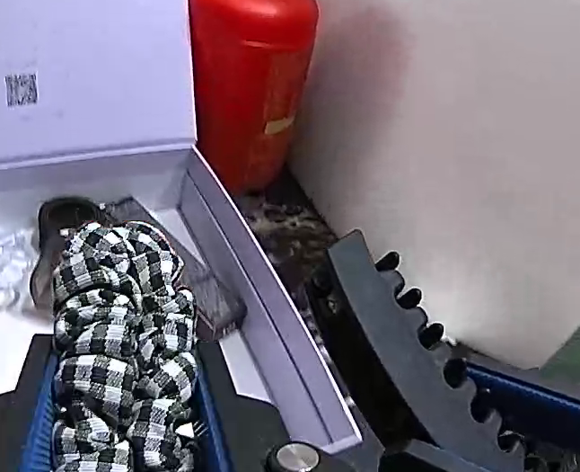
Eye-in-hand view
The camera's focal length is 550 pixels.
**Work out how far point (159, 250) is from the camera's viewpoint.
(A) 0.122 metres (B) 0.063 metres**
A

**In this picture, how far from the camera is point (473, 71)?
(A) 0.293 metres (B) 0.182 metres**
A

**What's the camera depth reading for point (440, 86)?
(A) 0.473 metres (B) 0.719 metres (C) 0.205 metres (D) 0.311 metres**
D

**distance camera point (66, 131)
(A) 0.315 metres (B) 0.173 metres**
A

**Depth of point (385, 105) from the viewer?
(A) 0.246 metres (B) 0.487 metres (C) 0.346 metres (D) 0.175 metres**
C

**How much distance lies between point (66, 131) and point (188, 117), point to point?
(A) 0.081 metres (B) 0.045 metres (C) 0.025 metres (D) 0.147 metres**
A

